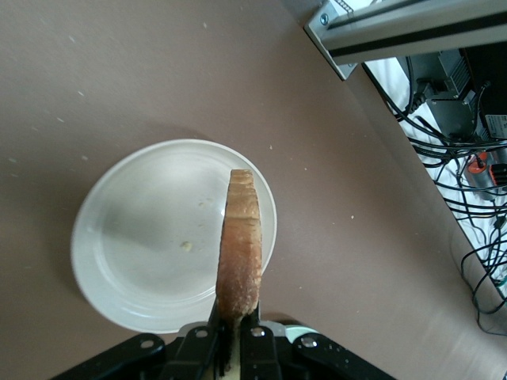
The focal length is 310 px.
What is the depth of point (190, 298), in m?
0.330
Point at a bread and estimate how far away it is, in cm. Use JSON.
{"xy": [240, 264], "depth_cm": 13.1}
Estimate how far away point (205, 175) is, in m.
0.310
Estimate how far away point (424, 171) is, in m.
0.513
